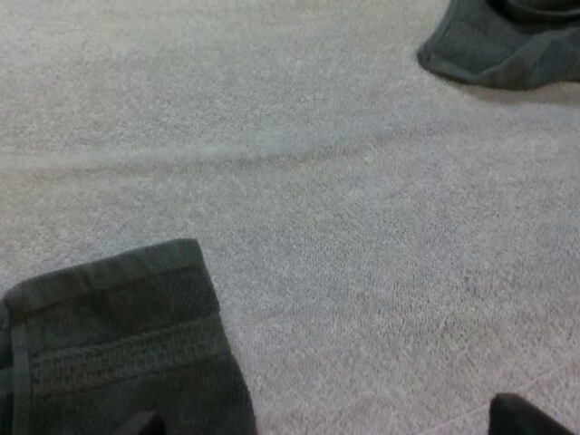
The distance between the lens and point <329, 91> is 388 millimetres.
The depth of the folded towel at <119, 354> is 289 millimetres.
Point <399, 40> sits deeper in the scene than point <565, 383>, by 87 millimetres.
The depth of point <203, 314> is 303 millimetres.
